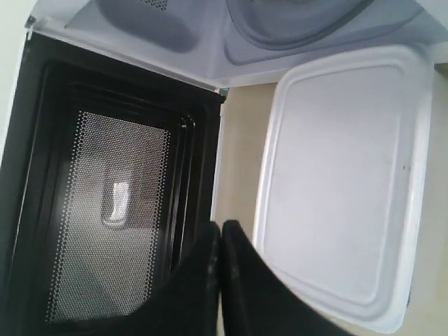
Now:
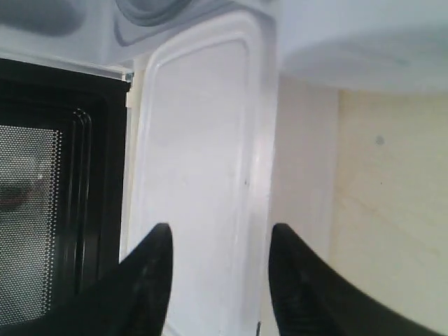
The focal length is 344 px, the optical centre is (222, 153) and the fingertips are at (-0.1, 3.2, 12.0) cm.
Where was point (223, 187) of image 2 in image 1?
[377, 173]
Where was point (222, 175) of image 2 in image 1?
[376, 164]
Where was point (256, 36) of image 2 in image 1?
[413, 63]
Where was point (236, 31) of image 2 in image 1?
[389, 59]
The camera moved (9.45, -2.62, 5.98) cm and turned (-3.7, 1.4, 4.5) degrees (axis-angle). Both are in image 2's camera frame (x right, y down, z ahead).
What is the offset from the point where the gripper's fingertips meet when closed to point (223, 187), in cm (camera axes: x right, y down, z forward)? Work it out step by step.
Same point in image 1: (377, 173)
Lens distortion: small
Corrected for the turn = (377, 173) rotated by (3.7, -1.4, -4.5) degrees = (367, 139)
Parallax in x = 367 - 223 = 144 px
Pixels from centre = 367 - 222 = 145 px
Depth = (focal length * move right - pixels from centre * move ahead) / parallax = (344 * 9.45 - 145 * 5.98) / 144 = (3250.8 - 867.1) / 144 = 2383.7 / 144 = 16.6 cm
Right of the camera = (x - centre x) * depth / focal length = (223 - 222) * 16.6 / 344 = 0.0 cm
Down from the camera = (y - centre y) * depth / focal length = (187 - 153) * 16.6 / 344 = 1.6 cm
Offset = (right, down, depth) - fingertips = (0.0, 1.6, 16.6) - (-0.1, 3.2, 12.0) = (0.1, -1.6, 4.6) cm
Is that point where the fingertips would close? no
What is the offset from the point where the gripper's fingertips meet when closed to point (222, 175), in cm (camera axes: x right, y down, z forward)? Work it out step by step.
Same point in image 1: (376, 164)
Lens distortion: small
Corrected for the turn = (376, 164) rotated by (3.7, -1.4, -4.5) degrees = (366, 130)
Parallax in x = 366 - 222 = 144 px
Pixels from centre = 366 - 222 = 144 px
Depth = (focal length * move right - pixels from centre * move ahead) / parallax = (344 * 9.45 - 144 * 5.98) / 144 = (3250.8 - 861.12) / 144 = 2389.68 / 144 = 16.6 cm
Right of the camera = (x - centre x) * depth / focal length = (222 - 222) * 16.6 / 344 = 0.0 cm
Down from the camera = (y - centre y) * depth / focal length = (175 - 153) * 16.6 / 344 = 1.1 cm
Offset = (right, down, depth) - fingertips = (0.0, 1.1, 16.6) - (-0.1, 3.2, 12.0) = (0.1, -2.1, 4.6) cm
Is that point where the fingertips would close? no
